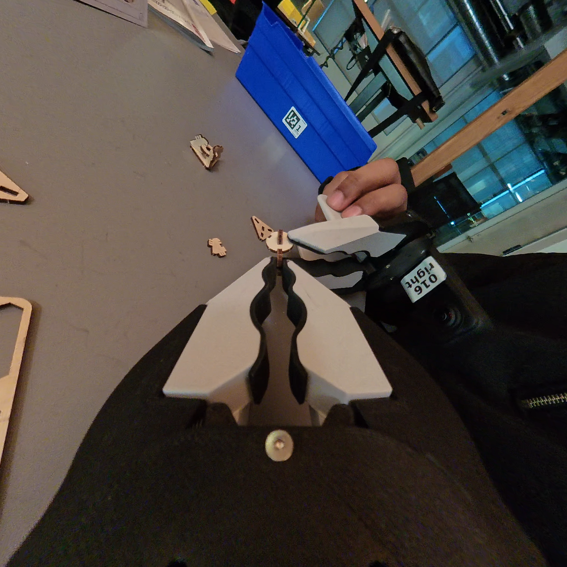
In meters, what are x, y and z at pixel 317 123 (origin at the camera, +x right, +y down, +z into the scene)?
(0.059, -0.280, 0.416)

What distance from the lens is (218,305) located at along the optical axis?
0.10 meters

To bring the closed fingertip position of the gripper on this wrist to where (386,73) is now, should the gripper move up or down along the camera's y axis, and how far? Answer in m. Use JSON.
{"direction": "up", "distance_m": 1.153}

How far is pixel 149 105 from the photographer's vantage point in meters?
0.22

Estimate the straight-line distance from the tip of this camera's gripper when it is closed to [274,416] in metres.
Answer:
0.10

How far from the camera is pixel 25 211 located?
117 mm

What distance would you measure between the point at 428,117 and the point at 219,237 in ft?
5.54

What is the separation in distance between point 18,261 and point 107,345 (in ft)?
0.17

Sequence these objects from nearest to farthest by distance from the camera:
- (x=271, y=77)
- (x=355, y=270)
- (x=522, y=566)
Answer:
1. (x=522, y=566)
2. (x=355, y=270)
3. (x=271, y=77)

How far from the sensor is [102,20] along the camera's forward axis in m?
0.24

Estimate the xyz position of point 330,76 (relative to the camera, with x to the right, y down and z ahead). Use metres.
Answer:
(0.969, -4.262, 4.894)

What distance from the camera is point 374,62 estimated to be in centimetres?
125.3

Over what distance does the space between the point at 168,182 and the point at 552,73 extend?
3134 mm

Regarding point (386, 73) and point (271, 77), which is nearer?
point (271, 77)

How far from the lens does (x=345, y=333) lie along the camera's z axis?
83 mm

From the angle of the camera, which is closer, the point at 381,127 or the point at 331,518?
the point at 331,518

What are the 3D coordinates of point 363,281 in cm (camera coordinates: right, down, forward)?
(7.8, -0.2, 23.3)

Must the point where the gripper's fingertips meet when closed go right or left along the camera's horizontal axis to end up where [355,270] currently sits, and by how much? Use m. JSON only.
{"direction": "right", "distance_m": 0.061}

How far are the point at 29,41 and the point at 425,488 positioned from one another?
0.31 meters

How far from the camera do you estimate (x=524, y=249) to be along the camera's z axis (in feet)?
7.89

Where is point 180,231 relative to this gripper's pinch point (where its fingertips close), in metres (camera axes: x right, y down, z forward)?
(-0.077, -0.024, 0.024)

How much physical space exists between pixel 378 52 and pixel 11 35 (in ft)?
5.33

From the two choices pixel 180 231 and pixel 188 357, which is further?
pixel 180 231

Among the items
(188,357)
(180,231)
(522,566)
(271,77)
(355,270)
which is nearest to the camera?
(522,566)

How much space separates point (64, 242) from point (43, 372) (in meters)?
0.07

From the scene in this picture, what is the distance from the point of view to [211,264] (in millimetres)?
182

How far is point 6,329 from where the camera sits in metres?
0.09
